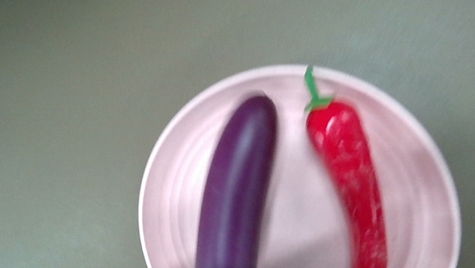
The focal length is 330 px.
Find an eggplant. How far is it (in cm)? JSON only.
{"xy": [239, 173], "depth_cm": 18.9}
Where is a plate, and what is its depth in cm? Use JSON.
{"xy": [304, 249], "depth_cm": 22.2}
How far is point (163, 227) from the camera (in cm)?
23.5
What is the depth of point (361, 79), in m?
0.206
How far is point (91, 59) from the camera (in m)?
0.252
